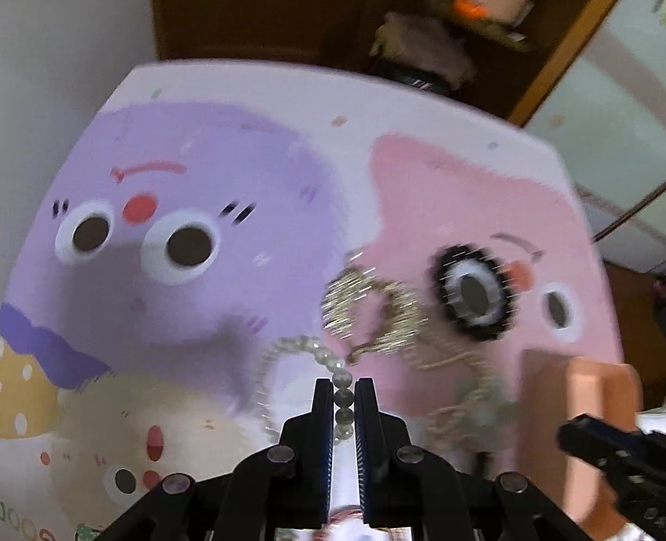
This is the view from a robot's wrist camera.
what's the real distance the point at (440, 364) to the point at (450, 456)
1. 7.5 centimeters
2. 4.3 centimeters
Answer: 1.
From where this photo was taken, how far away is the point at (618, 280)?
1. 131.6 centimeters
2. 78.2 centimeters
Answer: 1.
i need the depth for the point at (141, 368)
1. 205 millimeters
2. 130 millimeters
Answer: 1.
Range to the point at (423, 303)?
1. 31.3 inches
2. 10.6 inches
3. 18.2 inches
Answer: 2.
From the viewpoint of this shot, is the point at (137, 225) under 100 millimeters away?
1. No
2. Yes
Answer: 1.
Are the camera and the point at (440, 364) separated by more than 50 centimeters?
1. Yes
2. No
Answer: 2.
